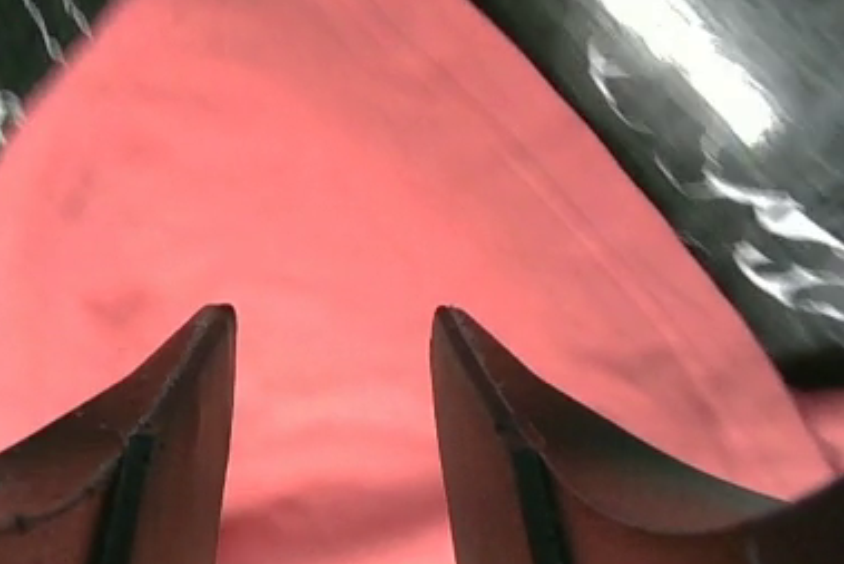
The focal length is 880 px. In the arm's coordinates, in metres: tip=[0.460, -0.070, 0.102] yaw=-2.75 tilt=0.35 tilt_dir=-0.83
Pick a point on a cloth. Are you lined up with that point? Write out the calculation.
Cloth: pixel (295, 132)
Where the gripper would land: (379, 105)
Offset right in the picture ~ -0.022 m
Offset up in the picture ~ -0.009 m
Picture right, in the arm's axes = (cos(yaw), sin(yaw)) = (cos(-2.75), sin(-2.75)) = (-0.924, -0.382)
Picture up, in the arm's axes = (-sin(yaw), cos(yaw)) = (0.382, -0.924)
Move = offset right * picture right + offset up * picture up = -0.022 * (-0.924, -0.382) + (-0.009) * (0.382, -0.924) = (0.017, 0.017) m
Goal = tip + move = (0.460, -0.070) + (0.017, 0.017) = (0.477, -0.053) m
Length of the move = sqrt(0.017**2 + 0.017**2) = 0.024 m
Lined up (within 0.02 m)? 0.024 >= 0.02, so no
